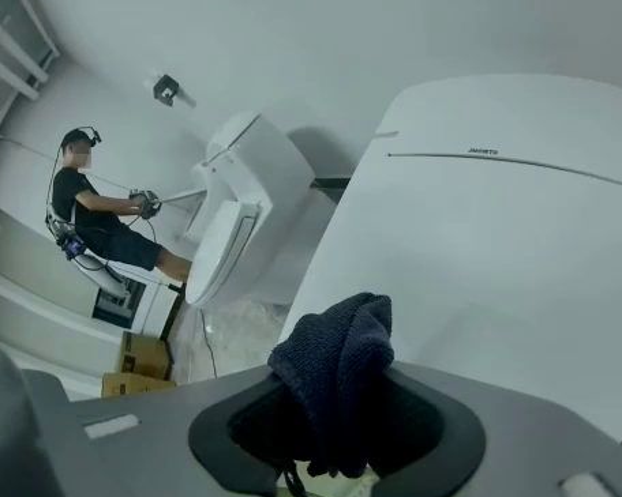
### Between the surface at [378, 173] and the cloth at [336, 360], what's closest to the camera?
cloth at [336, 360]

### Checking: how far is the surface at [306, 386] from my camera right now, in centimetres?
7.5

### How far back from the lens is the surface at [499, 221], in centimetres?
14.3

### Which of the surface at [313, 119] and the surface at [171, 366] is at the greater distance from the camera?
surface at [171, 366]

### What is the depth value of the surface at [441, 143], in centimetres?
21.9

